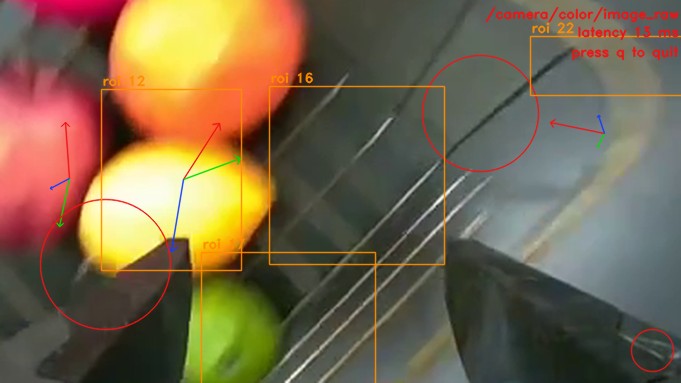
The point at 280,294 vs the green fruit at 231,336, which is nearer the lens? The green fruit at 231,336.
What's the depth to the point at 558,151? 27.2 cm.
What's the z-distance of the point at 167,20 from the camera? 20.9 cm.
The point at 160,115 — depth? 22.1 cm.
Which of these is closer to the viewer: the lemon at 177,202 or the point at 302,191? The lemon at 177,202.
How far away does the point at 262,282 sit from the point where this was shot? 27.5 cm.
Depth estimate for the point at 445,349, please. 27.1 cm.
